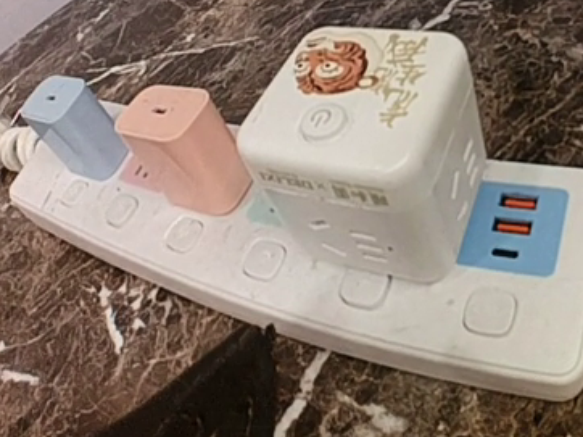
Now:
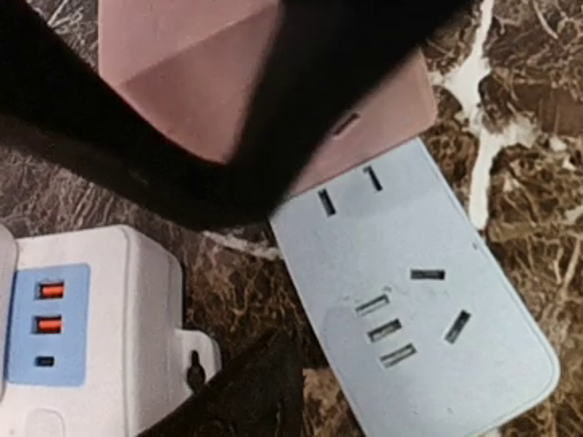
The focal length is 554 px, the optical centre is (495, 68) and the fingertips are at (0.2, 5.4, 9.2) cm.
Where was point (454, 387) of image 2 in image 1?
out of view
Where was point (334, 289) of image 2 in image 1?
out of view
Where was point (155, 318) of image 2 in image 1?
out of view
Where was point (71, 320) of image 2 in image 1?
[543, 227]
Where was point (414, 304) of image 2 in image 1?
out of view
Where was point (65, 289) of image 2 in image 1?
[538, 204]
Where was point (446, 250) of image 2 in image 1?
out of view
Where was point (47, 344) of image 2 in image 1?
[510, 241]
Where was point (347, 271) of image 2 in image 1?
out of view
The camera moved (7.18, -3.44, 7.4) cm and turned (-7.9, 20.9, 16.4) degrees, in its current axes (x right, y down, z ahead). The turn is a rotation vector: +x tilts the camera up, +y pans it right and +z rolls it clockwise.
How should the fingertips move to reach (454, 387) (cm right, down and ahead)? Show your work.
Same point in image 1: out of view, so can't triangulate
Depth by eye: about 10.0 cm
Right of the camera: about -0.8 cm
Down from the camera: about 6.5 cm
From the fingertips = (right, down, depth) - fingertips = (-0.8, 6.5, 10.0) - (0.2, 5.4, 9.2) = (-1.0, 1.1, 0.8) cm
If I closed now, would that point be between the fingertips? maybe
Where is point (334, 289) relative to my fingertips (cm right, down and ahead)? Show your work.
Same point in image 1: out of view, so can't triangulate
Depth by eye: about 11.4 cm
Right of the camera: about -3.6 cm
Down from the camera: about 5.0 cm
From the fingertips = (right, down, depth) - fingertips = (-3.6, 5.0, 11.4) - (0.2, 5.4, 9.2) = (-3.8, -0.4, 2.2) cm
If I closed now, would that point be between the fingertips? no
